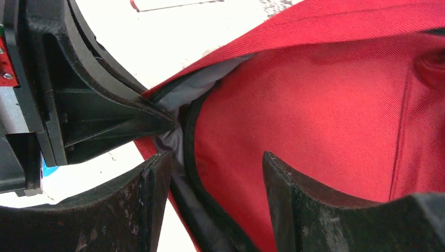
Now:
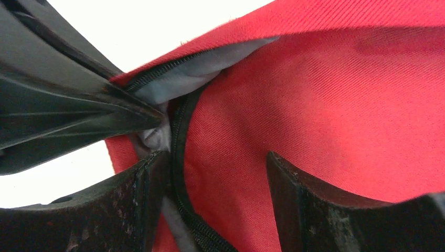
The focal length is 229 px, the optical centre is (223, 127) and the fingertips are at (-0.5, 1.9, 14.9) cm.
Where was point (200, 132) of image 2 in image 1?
[204, 132]
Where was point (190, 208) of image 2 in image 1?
[203, 191]
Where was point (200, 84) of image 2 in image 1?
[202, 93]
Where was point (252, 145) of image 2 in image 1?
[246, 142]
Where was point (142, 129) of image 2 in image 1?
[161, 131]
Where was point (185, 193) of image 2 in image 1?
[199, 180]
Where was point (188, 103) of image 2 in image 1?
[194, 107]
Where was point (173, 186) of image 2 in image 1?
[189, 175]
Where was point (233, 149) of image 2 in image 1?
[231, 144]
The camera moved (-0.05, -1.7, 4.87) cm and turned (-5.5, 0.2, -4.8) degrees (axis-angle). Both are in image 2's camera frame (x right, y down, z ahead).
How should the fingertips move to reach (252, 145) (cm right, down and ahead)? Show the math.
Match in image 1: (246, 142)
Lens distortion: small
Without the rotation = (246, 142) rotated by (5.5, -0.2, 4.8) degrees = (245, 122)
Parallax in y = 122 - 145 = -23 px
Pixels from centre = 122 - 127 = -5 px
Depth = (focal length * move down - pixels from centre * move ahead) / parallax = (229 * (-1.7) - (-5) * 4.87) / (-23) = (-389.3 - (-24.35)) / (-23) = -364.95 / (-23) = 15.9 cm
Right of the camera = (x - centre x) * depth / focal length = (252 - 223) * 15.9 / 229 = 2.0 cm
Down from the camera = (y - centre y) * depth / focal length = (145 - 127) * 15.9 / 229 = 1.2 cm
From the fingertips = (right, down, depth) - fingertips = (2.0, 1.2, 15.9) - (-0.5, 1.9, 14.9) = (2.5, -0.7, 1.0) cm
Between the fingers? maybe
